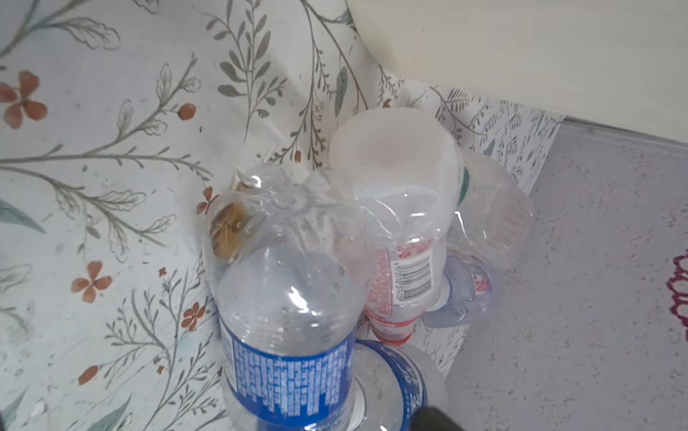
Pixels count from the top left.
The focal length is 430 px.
distance from camera to the blue-capped bottle @ (287, 370):
0.165 metres.
farther from camera (the surface at (281, 430) vs the surface at (358, 396)):
The surface at (358, 396).
front-most of the surface at (147, 279), the surface at (347, 116):
The surface at (147, 279).
